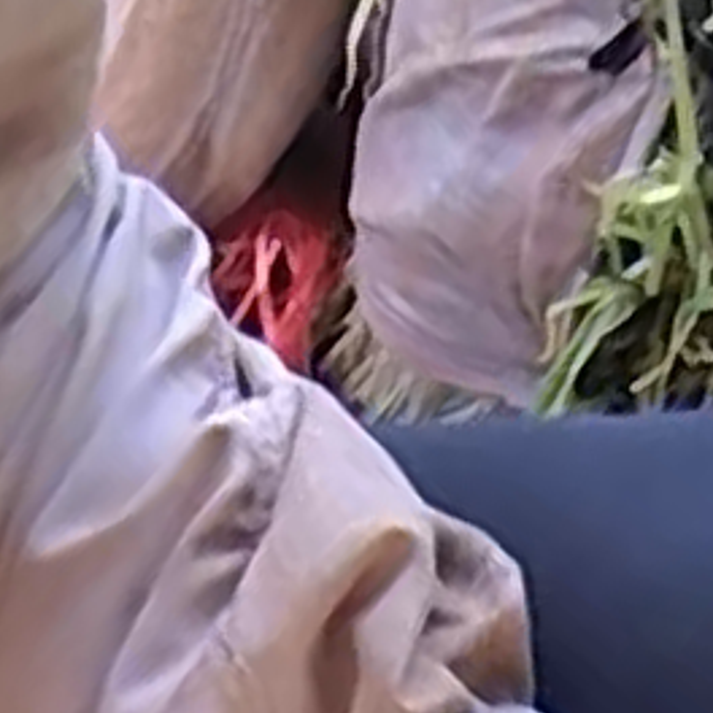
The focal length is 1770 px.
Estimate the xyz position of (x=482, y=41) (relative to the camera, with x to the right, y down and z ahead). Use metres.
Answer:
(0.055, -0.139, 0.773)

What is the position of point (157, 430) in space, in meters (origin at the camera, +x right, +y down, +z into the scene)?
(-0.037, 0.014, 0.328)

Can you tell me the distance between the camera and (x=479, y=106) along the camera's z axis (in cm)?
78.2

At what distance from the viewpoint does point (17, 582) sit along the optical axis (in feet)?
1.03

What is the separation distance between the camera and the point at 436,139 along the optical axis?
818mm

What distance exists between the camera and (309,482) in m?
0.31

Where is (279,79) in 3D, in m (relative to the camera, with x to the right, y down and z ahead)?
(-0.041, -0.147, 0.937)

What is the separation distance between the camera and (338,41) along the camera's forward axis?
0.92 m

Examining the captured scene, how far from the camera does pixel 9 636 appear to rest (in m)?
0.32

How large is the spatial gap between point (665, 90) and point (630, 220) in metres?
0.06

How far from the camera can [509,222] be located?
78.6 cm

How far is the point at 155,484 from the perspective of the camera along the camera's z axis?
0.32 meters

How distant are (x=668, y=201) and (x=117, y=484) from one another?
0.45 metres

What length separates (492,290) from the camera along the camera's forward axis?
32.76 inches
